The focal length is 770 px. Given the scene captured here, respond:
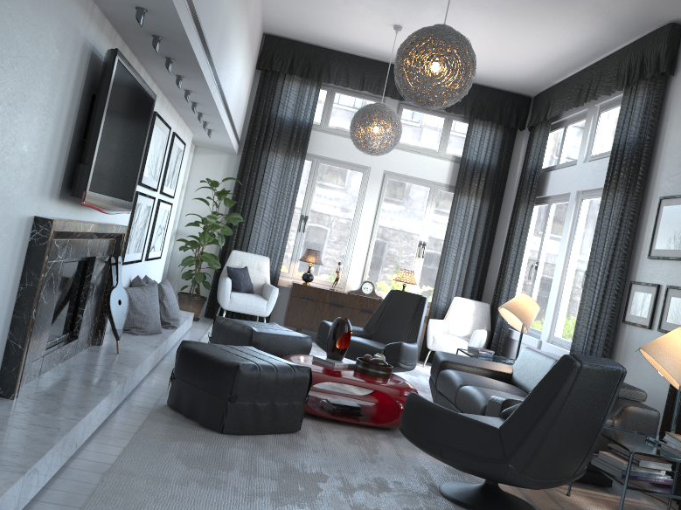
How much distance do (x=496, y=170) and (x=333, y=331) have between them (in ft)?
15.1

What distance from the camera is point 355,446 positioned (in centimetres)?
427

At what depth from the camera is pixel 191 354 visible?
4210mm

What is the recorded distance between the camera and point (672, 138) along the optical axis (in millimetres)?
5713

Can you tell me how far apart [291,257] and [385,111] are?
2.36 m

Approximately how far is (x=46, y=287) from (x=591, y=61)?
5.63m

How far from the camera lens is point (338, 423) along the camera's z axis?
15.6ft

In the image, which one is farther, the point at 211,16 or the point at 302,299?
the point at 302,299

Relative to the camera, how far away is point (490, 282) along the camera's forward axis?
9159 millimetres

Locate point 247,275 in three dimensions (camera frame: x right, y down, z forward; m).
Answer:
(-1.00, 0.22, 8.39)

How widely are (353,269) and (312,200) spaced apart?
0.93 m

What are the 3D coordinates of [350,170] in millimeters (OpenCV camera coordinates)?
(112, -984, 9008)

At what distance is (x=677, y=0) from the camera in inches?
216

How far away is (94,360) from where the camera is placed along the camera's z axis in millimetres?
4398

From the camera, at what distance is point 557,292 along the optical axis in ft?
24.2

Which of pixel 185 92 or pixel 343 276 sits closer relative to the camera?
pixel 185 92

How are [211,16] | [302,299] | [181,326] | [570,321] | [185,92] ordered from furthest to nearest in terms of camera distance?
[302,299], [570,321], [181,326], [185,92], [211,16]

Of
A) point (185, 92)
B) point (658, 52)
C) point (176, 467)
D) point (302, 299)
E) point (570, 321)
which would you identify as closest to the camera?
point (176, 467)

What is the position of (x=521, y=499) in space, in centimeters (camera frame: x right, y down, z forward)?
(88, 119, 378)

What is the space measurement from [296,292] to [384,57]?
2837 millimetres

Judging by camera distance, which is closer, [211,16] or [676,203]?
[211,16]

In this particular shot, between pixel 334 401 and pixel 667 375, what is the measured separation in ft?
6.78

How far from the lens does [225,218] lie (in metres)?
8.05
